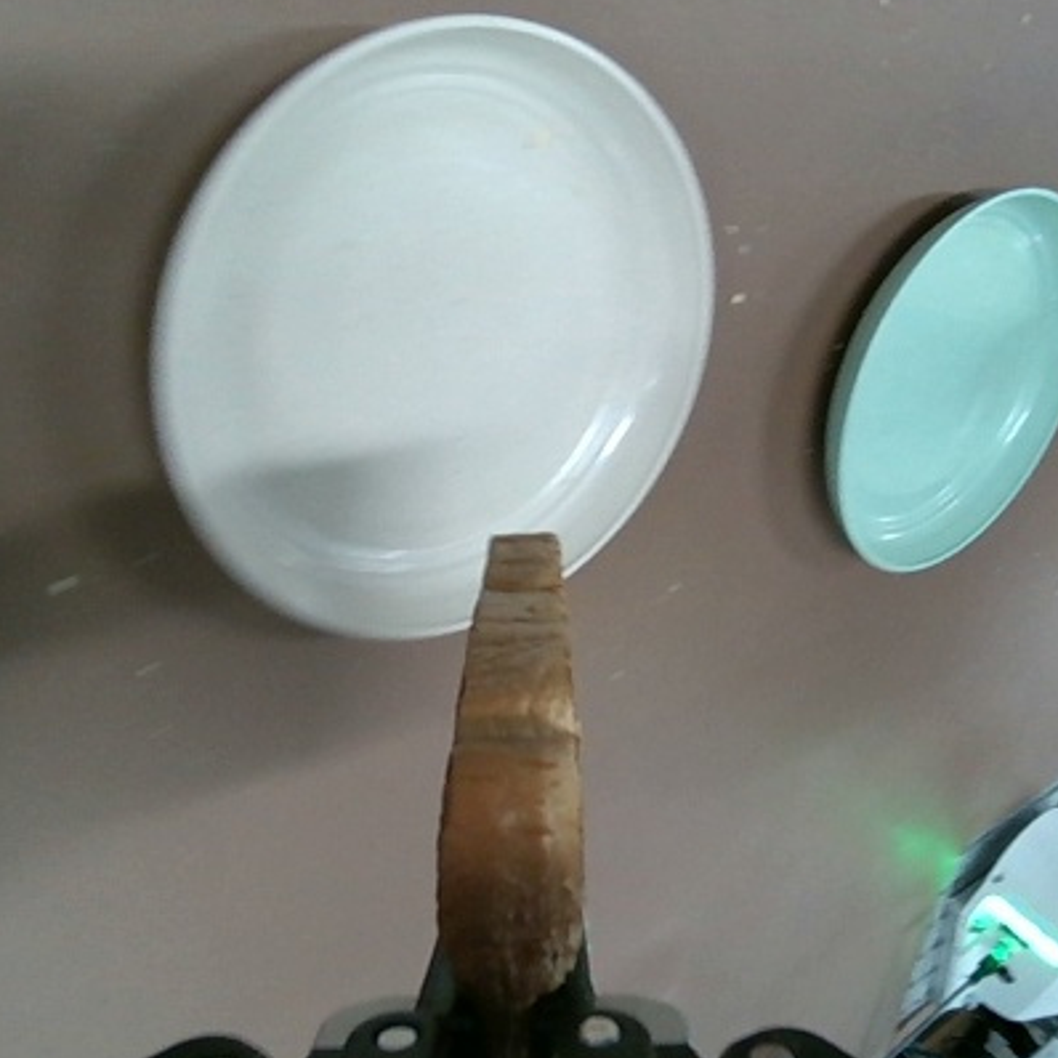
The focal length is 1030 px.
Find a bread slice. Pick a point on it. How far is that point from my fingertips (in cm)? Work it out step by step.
Where the fingertips would meet: pixel (515, 953), depth ≈ 16.4 cm
Bread slice: pixel (509, 851), depth ≈ 12.8 cm
Forward = object depth - fingertip depth = 12.8 - 16.4 = -3.6 cm
Right of the fingertips ≈ 0.2 cm
Down from the fingertips ≈ -2.7 cm
Total distance = √(forward² + right² + down²) = √((-3.6)² + 0.2² + (-2.7)²) = 4.5 cm
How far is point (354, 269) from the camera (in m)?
0.31
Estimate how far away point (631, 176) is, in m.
0.35
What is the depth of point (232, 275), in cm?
28.4
